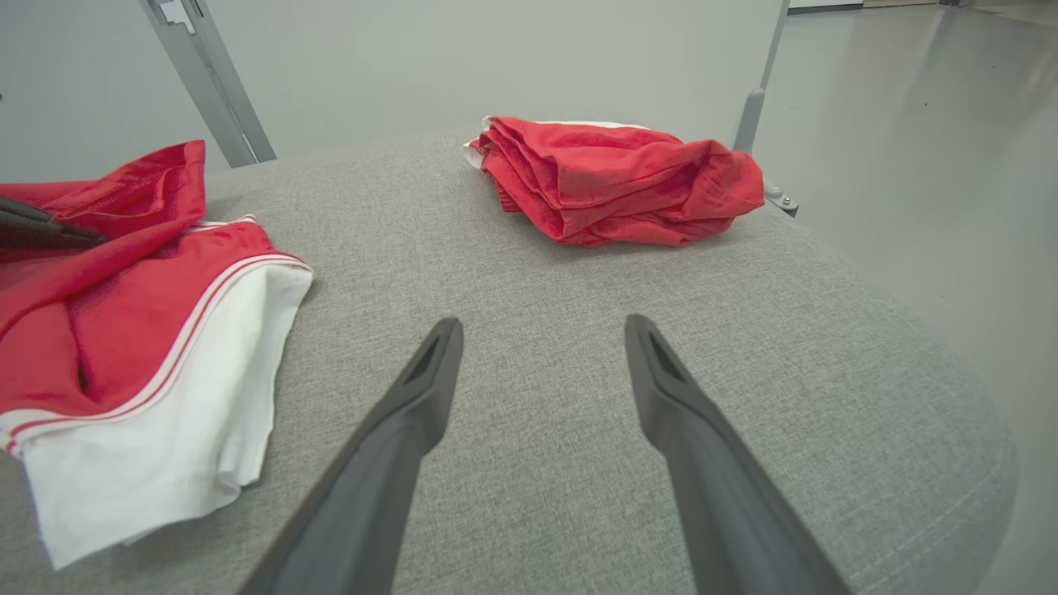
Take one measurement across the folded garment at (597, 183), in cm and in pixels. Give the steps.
Actual size ≈ 16.6 cm
Endpoints: (490, 178), (764, 193)
Apparent size = √((764 - 490)² + (193 - 178)²) = 274 px
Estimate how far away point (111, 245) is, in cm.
22.6
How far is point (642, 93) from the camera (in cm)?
80.1
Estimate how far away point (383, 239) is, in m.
0.269
